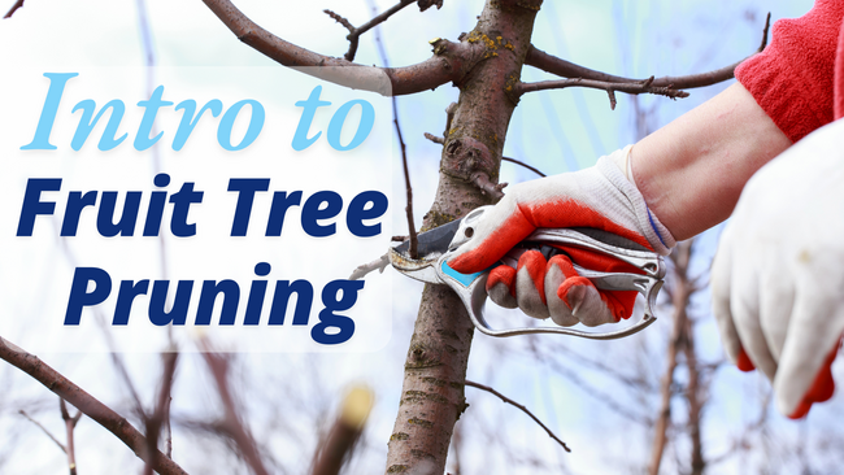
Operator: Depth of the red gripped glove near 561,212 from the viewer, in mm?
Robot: 569 millimetres
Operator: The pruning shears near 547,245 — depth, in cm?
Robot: 58.0 centimetres
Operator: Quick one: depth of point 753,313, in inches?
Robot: 14.4 inches
